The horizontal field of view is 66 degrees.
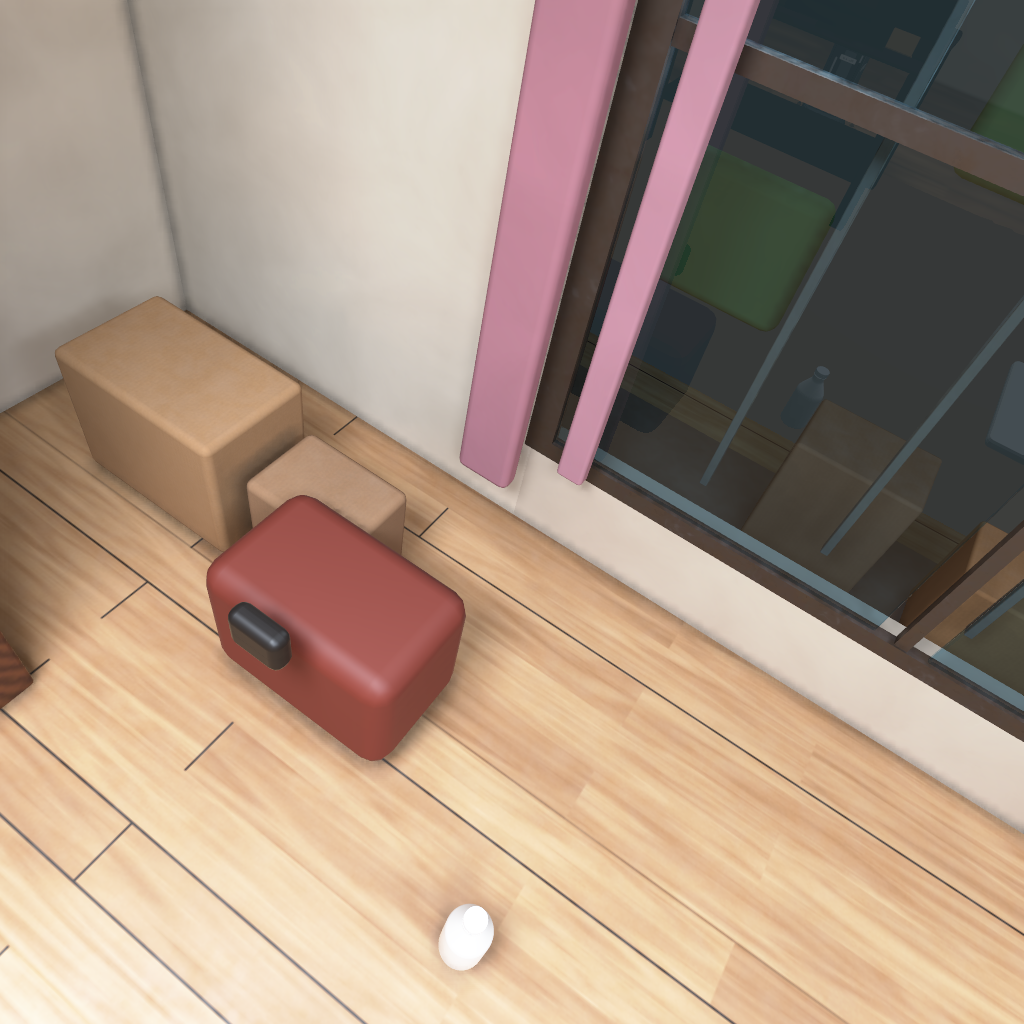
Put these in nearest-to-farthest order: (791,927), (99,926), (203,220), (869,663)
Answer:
(99,926) < (791,927) < (869,663) < (203,220)

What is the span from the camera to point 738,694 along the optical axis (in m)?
1.922

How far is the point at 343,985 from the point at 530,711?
656mm

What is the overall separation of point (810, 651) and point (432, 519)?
1003mm

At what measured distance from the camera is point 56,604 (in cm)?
177.6

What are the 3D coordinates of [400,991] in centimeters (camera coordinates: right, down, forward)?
(-20.3, 87.3, 142.1)

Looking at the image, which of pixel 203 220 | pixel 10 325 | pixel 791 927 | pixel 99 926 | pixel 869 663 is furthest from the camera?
pixel 203 220

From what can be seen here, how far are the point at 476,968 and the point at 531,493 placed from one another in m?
1.091

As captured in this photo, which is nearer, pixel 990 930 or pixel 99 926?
pixel 99 926

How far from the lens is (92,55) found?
179.2 centimetres

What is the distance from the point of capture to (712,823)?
1.710 metres

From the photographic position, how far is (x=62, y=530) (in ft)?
6.224

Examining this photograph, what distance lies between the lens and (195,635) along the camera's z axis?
5.855ft

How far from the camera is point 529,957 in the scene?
148.9 cm

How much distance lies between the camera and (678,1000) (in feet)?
4.874

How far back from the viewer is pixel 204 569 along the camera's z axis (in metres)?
1.894

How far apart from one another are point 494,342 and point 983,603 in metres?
1.269

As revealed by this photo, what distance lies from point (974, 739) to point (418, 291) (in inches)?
63.45

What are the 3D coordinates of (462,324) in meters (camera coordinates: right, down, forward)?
(-0.116, -0.438, 1.825)

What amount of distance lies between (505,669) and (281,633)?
0.670 meters

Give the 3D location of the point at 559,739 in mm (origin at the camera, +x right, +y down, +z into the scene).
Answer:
(108, 517, 1773)

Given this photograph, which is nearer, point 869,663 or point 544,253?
point 544,253

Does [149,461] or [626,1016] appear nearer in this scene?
[626,1016]
